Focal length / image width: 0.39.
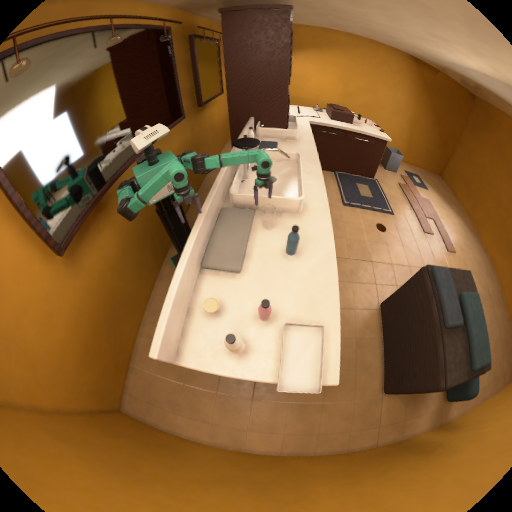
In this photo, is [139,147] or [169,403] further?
[169,403]

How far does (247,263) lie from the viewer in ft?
3.379

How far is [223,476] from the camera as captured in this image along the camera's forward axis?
2.103 feet

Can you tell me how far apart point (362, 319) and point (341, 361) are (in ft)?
1.553

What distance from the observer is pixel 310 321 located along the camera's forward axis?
84.8 cm

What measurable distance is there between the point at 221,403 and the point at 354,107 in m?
5.211

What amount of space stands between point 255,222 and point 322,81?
3813 millimetres

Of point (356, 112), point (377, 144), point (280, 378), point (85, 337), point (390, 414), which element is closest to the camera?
point (280, 378)

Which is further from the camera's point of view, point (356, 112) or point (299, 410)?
point (356, 112)

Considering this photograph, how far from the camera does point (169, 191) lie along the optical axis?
1039mm

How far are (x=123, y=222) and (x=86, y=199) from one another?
0.543 m

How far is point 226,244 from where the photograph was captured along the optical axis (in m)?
1.059

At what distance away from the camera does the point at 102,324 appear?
1.169 m

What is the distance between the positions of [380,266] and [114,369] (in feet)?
9.663

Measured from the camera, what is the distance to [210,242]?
1069mm

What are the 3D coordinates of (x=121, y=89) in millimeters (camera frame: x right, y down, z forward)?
(-920, -1139, 800)

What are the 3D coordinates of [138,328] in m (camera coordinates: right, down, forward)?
(-1.167, 0.720, 1.659)

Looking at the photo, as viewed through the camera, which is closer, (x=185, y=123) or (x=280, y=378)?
(x=280, y=378)

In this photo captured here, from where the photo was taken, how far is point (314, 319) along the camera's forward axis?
2.796ft

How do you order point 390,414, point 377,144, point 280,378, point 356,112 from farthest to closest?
point 356,112, point 377,144, point 390,414, point 280,378

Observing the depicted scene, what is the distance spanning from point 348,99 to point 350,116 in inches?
47.54

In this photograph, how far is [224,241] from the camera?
1.071 m

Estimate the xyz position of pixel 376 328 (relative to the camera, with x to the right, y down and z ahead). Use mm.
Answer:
(1190, 716, 1637)
